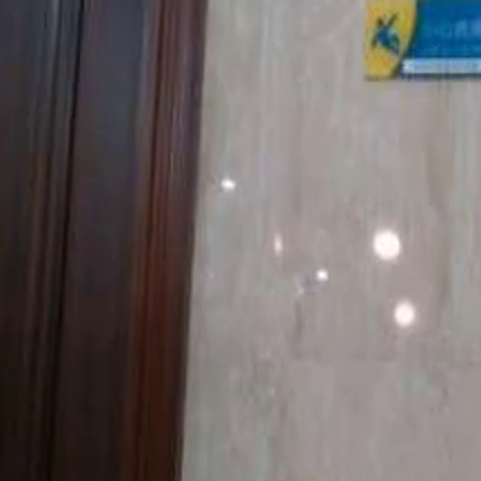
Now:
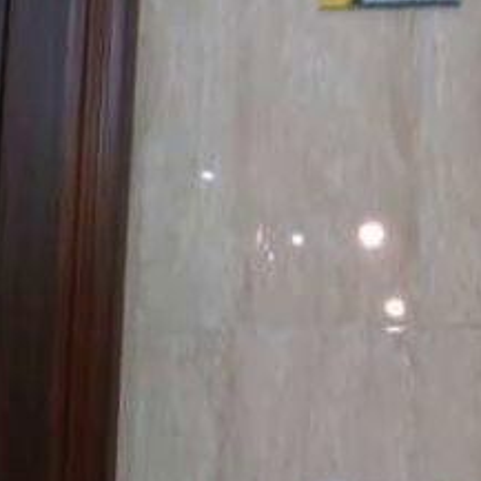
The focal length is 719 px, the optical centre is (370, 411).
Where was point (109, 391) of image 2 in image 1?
[176, 415]
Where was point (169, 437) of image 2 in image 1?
[228, 457]
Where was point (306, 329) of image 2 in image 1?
[351, 364]
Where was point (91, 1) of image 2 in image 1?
[162, 67]
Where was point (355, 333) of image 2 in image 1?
[394, 369]
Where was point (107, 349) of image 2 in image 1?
[174, 377]
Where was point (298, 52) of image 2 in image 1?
[345, 116]
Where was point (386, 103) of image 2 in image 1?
[423, 164]
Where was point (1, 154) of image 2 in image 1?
[71, 194]
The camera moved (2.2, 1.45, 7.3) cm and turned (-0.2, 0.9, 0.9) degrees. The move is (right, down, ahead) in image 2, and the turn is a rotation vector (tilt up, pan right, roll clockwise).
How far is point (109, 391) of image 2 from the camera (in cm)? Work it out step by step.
Match in image 1: (176, 415)
Lens distortion: small
With the camera's turn undone = (176, 415) rotated by (0.2, -0.9, -0.9) degrees = (164, 416)
Disparity in x = 164 - 109 = 55 px
Pixels from centre = 164 - 370 = -206 px
Depth = (focal length * move right - pixels from centre * move ahead) / disparity = (719 * 2.2 - (-206) * 7.3) / 55 = (1581.8 - (-1503.8)) / 55 = 3085.6 / 55 = 56.1 cm
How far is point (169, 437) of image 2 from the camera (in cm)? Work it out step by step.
Match in image 1: (228, 457)
Lens distortion: small, but non-square pixels can throw off triangulation
Depth ≈ 56.4 cm
